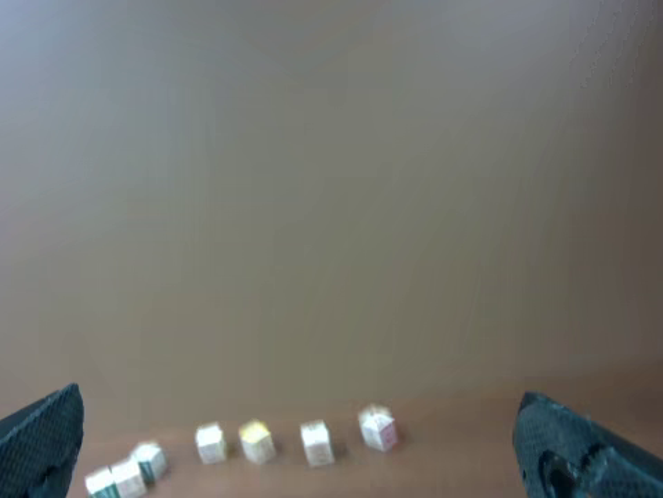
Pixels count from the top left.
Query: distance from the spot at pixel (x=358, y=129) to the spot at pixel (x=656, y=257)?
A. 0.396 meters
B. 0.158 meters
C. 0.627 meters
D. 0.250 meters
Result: A. 0.396 meters
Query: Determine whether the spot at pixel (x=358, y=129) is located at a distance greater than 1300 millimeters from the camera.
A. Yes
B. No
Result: B. No
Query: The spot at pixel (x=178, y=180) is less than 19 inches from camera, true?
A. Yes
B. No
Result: B. No
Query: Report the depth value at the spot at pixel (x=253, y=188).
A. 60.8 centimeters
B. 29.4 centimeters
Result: A. 60.8 centimeters
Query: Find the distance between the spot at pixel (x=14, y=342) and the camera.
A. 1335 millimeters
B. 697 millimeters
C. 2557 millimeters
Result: B. 697 millimeters
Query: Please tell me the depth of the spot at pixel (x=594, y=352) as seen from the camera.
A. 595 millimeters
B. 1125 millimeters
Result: A. 595 millimeters
